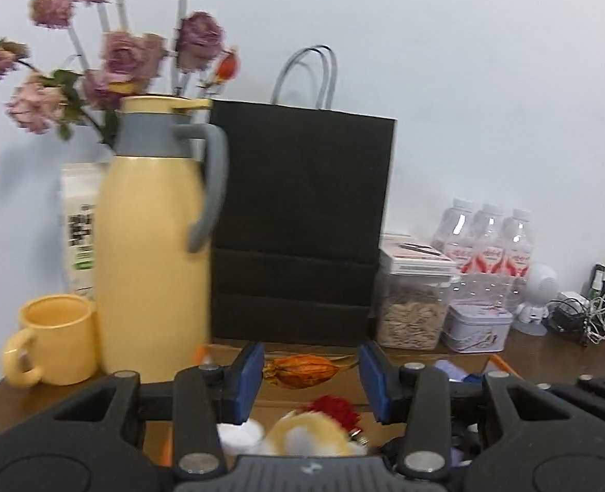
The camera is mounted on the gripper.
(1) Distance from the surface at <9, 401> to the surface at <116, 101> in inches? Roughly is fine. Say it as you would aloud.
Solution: fourteen inches
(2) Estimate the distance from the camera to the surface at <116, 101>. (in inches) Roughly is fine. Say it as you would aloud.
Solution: fifteen inches
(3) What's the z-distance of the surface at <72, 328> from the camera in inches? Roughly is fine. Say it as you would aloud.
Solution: fourteen inches
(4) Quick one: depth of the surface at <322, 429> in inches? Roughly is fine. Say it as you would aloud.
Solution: eight inches
